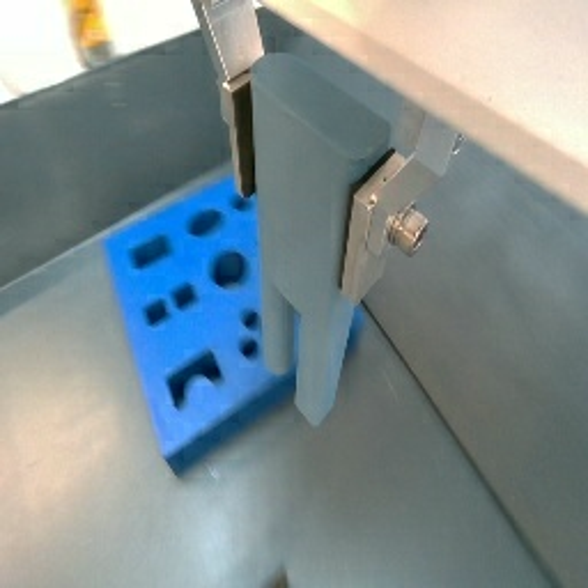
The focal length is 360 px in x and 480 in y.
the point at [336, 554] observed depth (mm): 337
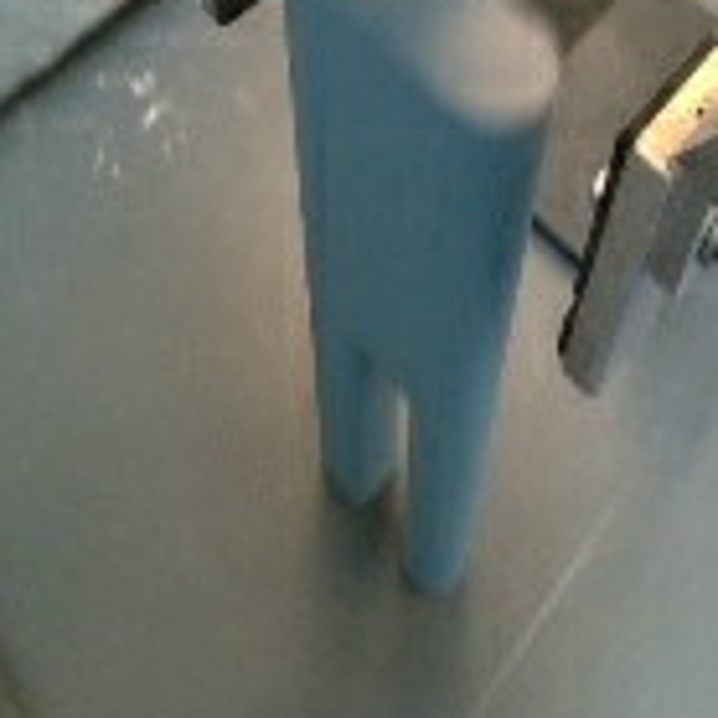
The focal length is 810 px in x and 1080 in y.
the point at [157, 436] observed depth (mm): 268
